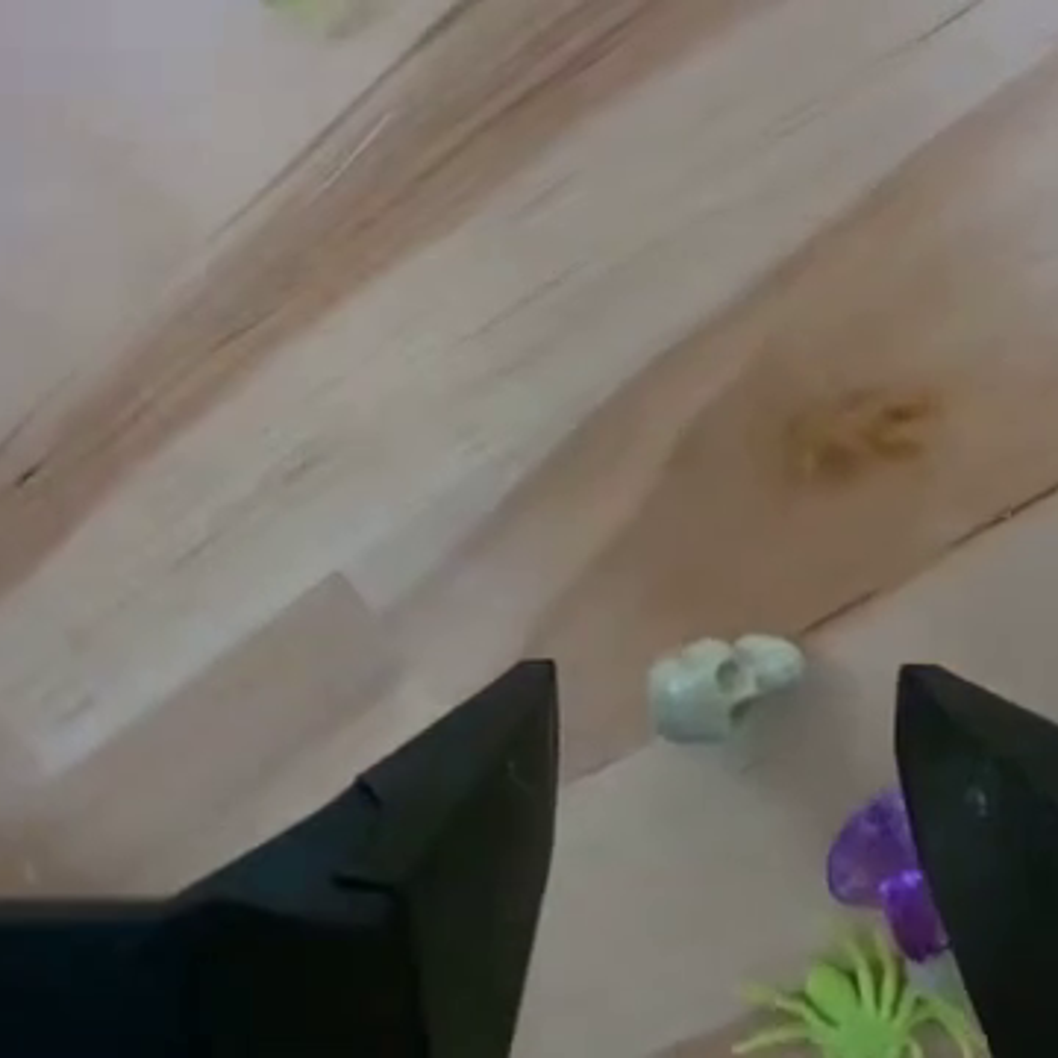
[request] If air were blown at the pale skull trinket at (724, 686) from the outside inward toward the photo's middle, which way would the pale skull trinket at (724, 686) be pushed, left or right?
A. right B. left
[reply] B
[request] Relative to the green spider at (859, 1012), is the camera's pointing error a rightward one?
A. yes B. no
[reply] B
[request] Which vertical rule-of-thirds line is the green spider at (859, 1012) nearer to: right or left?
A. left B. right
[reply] B
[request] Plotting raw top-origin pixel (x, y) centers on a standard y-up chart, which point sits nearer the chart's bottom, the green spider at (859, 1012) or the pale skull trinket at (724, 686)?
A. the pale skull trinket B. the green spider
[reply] A
